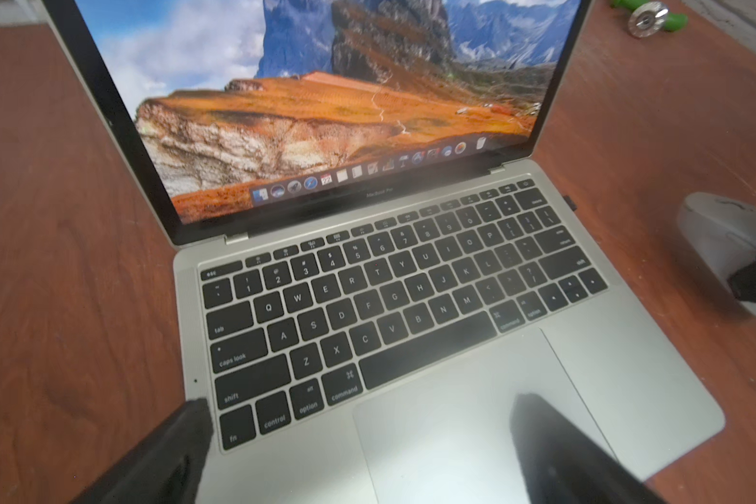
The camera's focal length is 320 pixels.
How far away along the pointing direction is the mountain wallpaper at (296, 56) from the gripper fingertips? In cm, please. Round it.
13 cm
Looking at the gripper, is the mountain wallpaper off to its left or its right?
left
